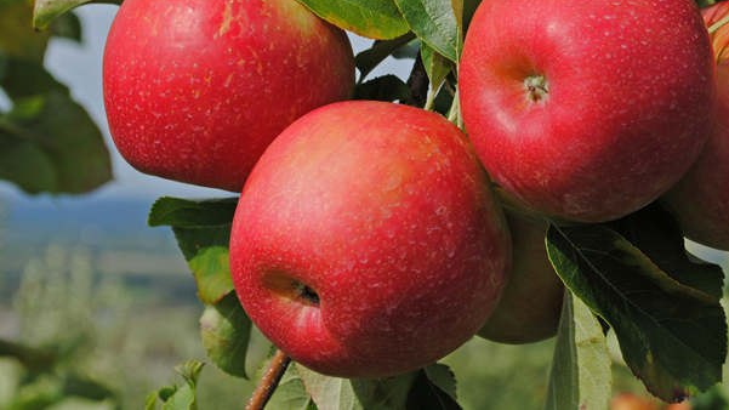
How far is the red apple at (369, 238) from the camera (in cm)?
70.3
